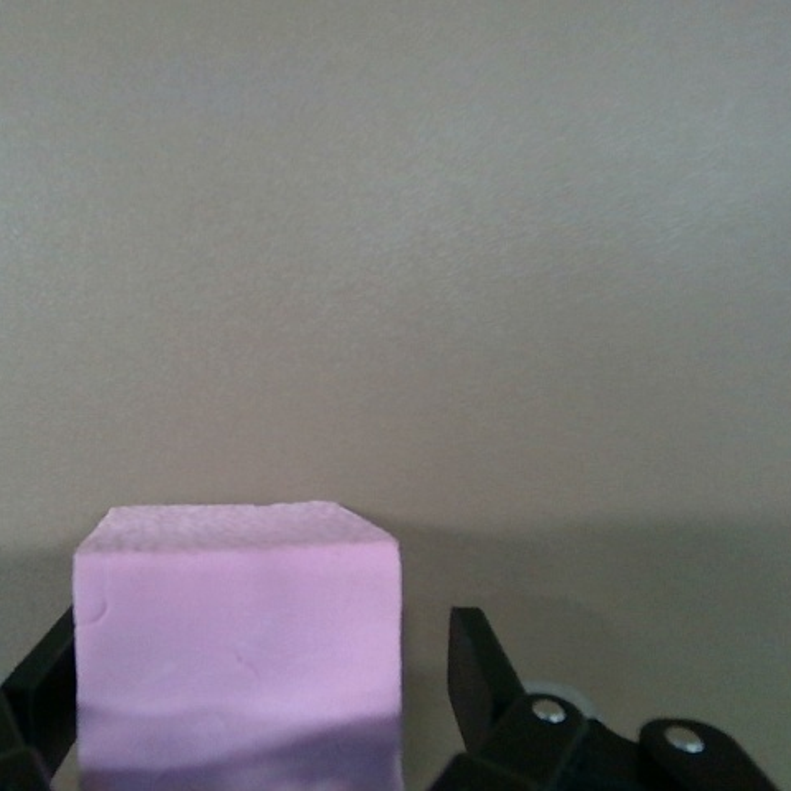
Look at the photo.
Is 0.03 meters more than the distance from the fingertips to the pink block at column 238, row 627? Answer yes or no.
No
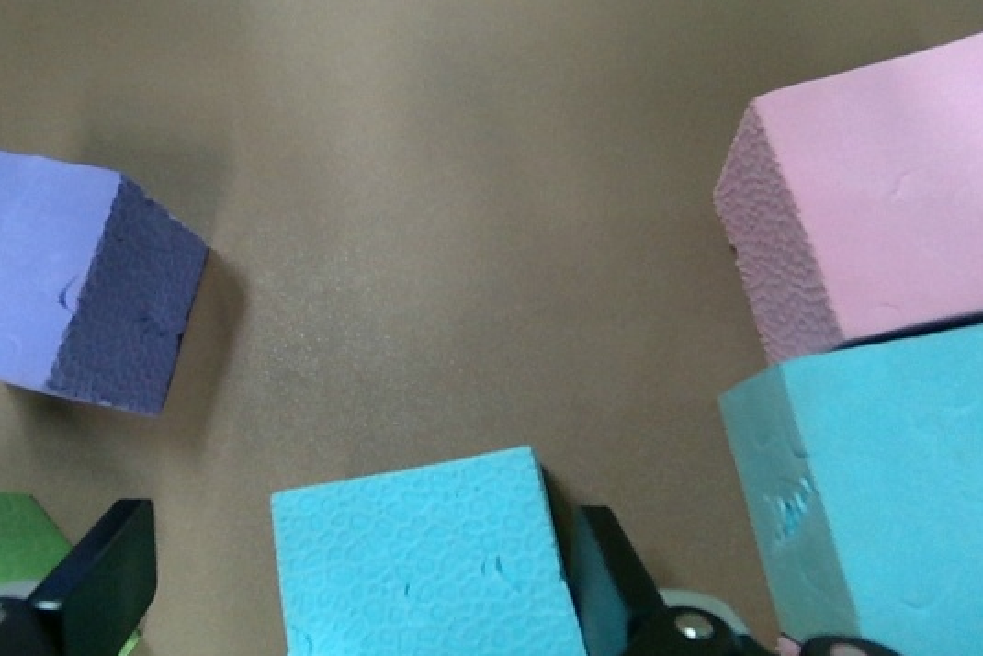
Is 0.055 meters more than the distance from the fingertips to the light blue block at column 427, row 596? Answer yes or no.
Yes
